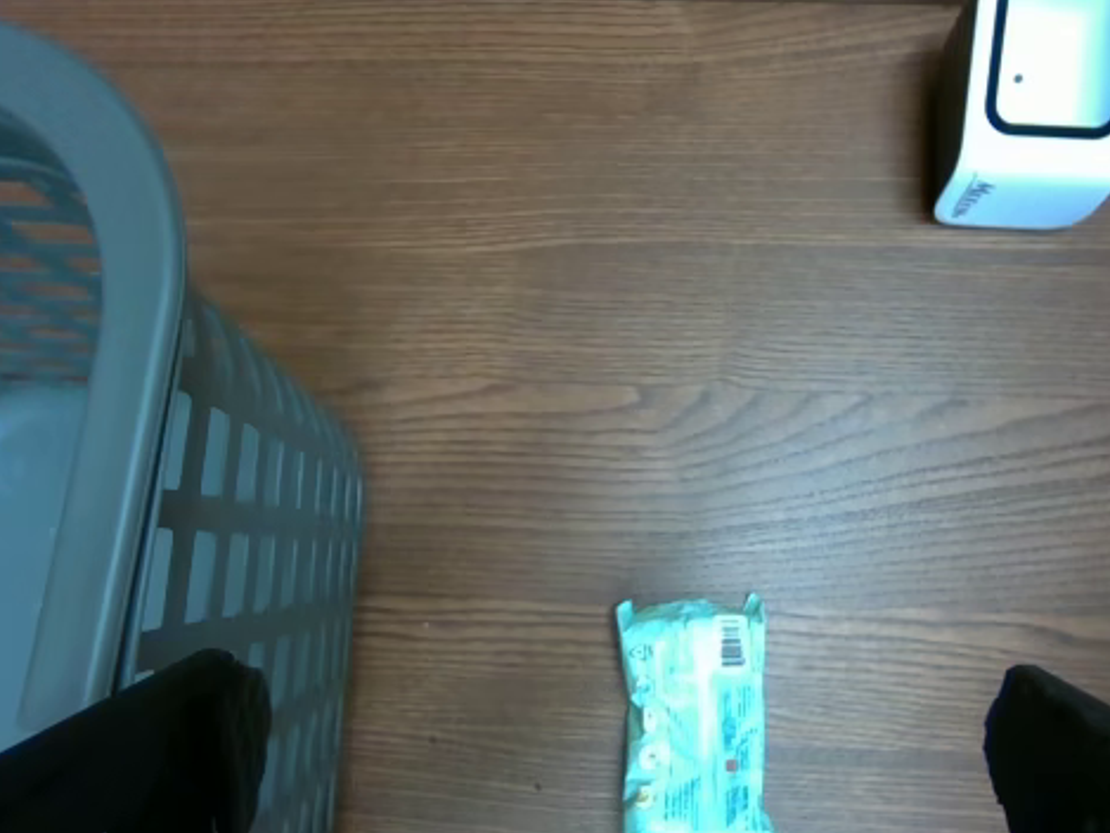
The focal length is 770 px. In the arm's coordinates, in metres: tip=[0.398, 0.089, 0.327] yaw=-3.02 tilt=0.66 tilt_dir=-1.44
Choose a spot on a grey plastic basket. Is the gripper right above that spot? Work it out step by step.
Grey plastic basket: at (114, 493)
Going straight down, the gripper lands at: (622, 610)
Offset right in the image ~ -0.101 m
Offset up in the image ~ 0.031 m
Image right, in the arm's axes = (cos(yaw), sin(yaw)) = (cos(-3.02), sin(-3.02)) = (-0.993, -0.121)
Image up, in the arm's axes = (-sin(yaw), cos(yaw)) = (0.121, -0.993)
Move = offset right * image right + offset up * image up = -0.101 * (-0.993, -0.121) + 0.031 * (0.121, -0.993) = (0.104, -0.019) m
Goal = tip + move = (0.398, 0.089) + (0.104, -0.019) = (0.502, 0.070) m
Length of the move = sqrt(0.104**2 + (-0.019)**2) = 0.106 m
Lined up (within 0.02 m)? 0.106 >= 0.02, so no
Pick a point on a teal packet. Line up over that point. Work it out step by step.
Teal packet: at (694, 640)
Going straight down, the gripper lands at: (622, 610)
Offset right in the image ~ 0.037 m
Offset up in the image ~ -0.014 m
Image right, in the arm's axes = (cos(yaw), sin(yaw)) = (cos(-3.02), sin(-3.02)) = (-0.993, -0.121)
Image up, in the arm's axes = (-sin(yaw), cos(yaw)) = (0.121, -0.993)
Move = offset right * image right + offset up * image up = 0.037 * (-0.993, -0.121) + (-0.014) * (0.121, -0.993) = (-0.038, 0.009) m
Goal = tip + move = (0.398, 0.089) + (-0.038, 0.009) = (0.360, 0.098) m
Length of the move = sqrt((-0.038)**2 + 0.009**2) = 0.039 m
Already lined up (within 0.02 m)? 0.039 >= 0.02, so no
